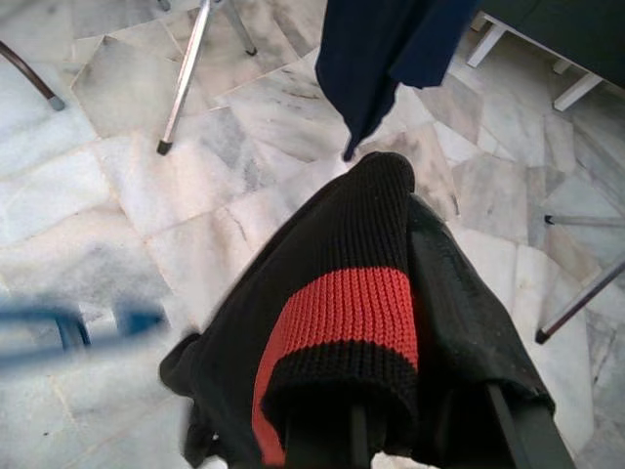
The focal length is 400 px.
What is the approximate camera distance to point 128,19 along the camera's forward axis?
1.114 meters

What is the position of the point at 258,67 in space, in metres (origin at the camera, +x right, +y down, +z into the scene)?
(-0.165, -0.490, 1.182)

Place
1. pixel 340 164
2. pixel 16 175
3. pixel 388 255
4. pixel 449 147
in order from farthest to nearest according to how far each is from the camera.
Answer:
pixel 449 147 → pixel 340 164 → pixel 16 175 → pixel 388 255

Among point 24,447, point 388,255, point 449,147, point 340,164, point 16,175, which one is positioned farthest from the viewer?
point 449,147

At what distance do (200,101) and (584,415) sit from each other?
129.1 centimetres

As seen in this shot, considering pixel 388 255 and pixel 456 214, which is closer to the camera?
pixel 388 255

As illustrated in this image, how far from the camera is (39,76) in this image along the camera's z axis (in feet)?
3.147

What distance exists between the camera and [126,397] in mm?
742

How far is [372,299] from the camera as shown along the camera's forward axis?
0.064 m

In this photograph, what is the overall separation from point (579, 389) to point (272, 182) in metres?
0.968

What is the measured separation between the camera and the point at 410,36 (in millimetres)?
630

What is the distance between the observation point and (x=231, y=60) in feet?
3.817

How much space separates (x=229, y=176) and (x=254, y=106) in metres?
0.250

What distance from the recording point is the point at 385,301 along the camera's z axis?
6.4 cm

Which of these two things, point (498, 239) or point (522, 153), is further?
point (522, 153)

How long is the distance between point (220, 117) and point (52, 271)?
1.784 ft

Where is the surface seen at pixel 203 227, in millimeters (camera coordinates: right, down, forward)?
(-255, -11, 922)

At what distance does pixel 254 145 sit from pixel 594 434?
113.6cm

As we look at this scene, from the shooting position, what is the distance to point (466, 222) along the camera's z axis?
1164 mm

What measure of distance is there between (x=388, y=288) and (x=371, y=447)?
28 mm

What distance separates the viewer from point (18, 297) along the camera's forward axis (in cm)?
75.6

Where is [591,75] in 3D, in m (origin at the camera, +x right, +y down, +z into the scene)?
(0.984, -0.555, 1.403)

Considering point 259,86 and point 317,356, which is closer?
point 317,356
